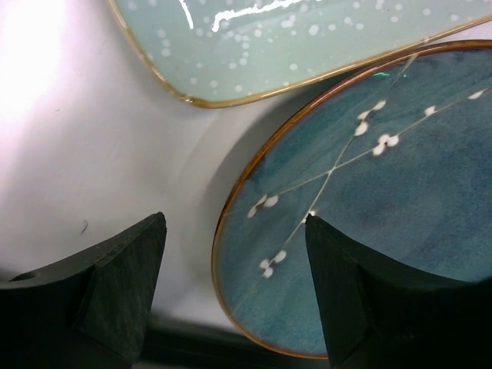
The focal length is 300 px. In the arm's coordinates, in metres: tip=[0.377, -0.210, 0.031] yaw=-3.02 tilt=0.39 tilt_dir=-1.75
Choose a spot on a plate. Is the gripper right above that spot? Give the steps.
Plate: pixel (387, 157)
Where the gripper would land: (235, 222)
Error right in the image ~ 0.084 m
Error up in the image ~ 0.024 m
Image right, in the arm's axes = (cos(yaw), sin(yaw)) = (cos(-3.02), sin(-3.02)) = (-0.993, -0.121)
Image up, in the arm's axes = (-sin(yaw), cos(yaw)) = (0.121, -0.993)
Move = error right * image right + error up * image up = 0.084 * (-0.993, -0.121) + 0.024 * (0.121, -0.993) = (-0.081, -0.034) m
Target = tip + move = (0.377, -0.210) + (-0.081, -0.034) = (0.296, -0.244) m
Length of the move = sqrt((-0.081)**2 + (-0.034)**2) = 0.088 m
Lined up (within 0.02 m)? 0.088 >= 0.02, so no
